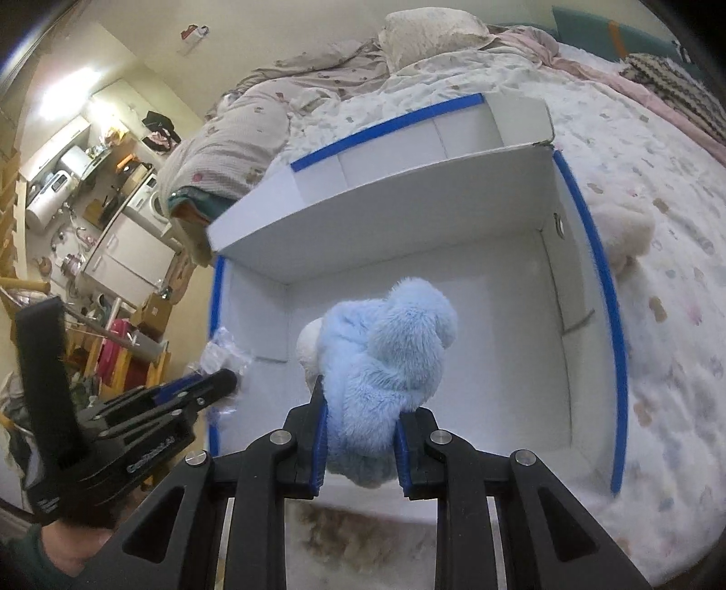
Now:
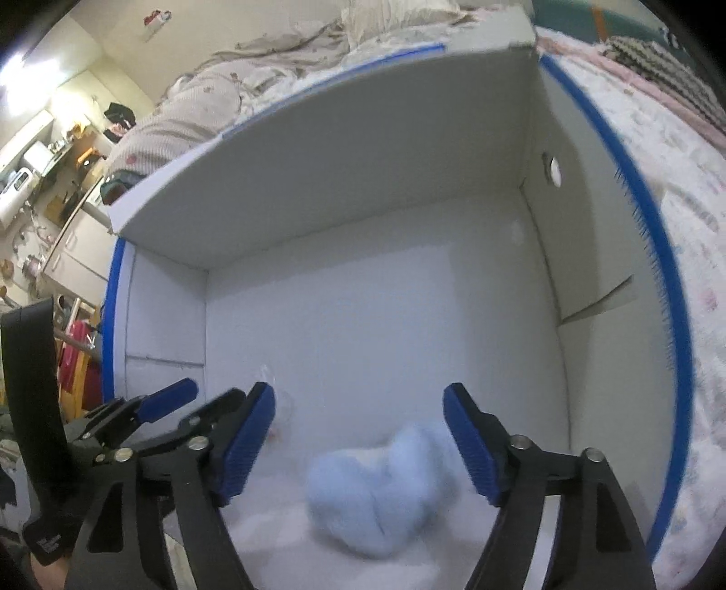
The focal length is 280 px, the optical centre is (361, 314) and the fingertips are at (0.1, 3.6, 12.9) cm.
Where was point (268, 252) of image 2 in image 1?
[344, 274]
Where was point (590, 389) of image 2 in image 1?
[581, 380]
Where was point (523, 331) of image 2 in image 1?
[536, 340]
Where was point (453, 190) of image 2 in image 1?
[489, 233]
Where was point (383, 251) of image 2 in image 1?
[434, 278]
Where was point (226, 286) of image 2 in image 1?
[304, 299]
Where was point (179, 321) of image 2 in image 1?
[267, 326]
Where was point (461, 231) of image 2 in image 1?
[493, 264]
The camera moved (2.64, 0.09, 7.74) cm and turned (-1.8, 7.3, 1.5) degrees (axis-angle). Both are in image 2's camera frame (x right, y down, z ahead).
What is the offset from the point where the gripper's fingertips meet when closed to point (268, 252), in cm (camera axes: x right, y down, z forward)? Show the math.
Same point in image 1: (344, 274)
Lens distortion: too large to triangulate
Estimated depth ≈ 25.1 cm
Right of the camera ≈ -8.8 cm
Down from the camera ≈ -5.9 cm
Offset = (right, down, depth) − fingertips = (-8.8, -5.9, 25.1) − (0.1, 3.6, 12.9) = (-8.9, -9.5, 12.2) cm
Is that point where the fingertips would close? no
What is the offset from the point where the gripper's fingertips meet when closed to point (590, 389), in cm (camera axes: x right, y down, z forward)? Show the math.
Same point in image 1: (581, 380)
Lens distortion: too large to triangulate
Estimated depth ≈ 11.1 cm
Right of the camera ≈ 12.6 cm
Down from the camera ≈ 4.1 cm
Offset = (right, down, depth) − fingertips = (12.6, 4.1, 11.1) − (0.1, 3.6, 12.9) = (12.5, 0.5, -1.8) cm
Is that point where the fingertips would close? no
